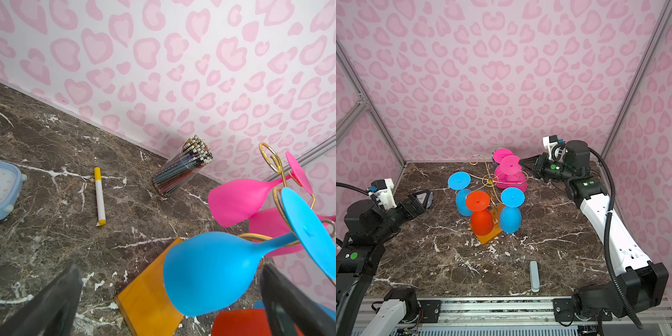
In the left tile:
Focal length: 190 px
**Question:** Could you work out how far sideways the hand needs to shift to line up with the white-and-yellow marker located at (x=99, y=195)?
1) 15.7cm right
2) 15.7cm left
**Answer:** 2) 15.7cm left

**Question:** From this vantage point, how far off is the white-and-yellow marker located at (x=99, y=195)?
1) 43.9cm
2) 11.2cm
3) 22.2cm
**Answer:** 1) 43.9cm

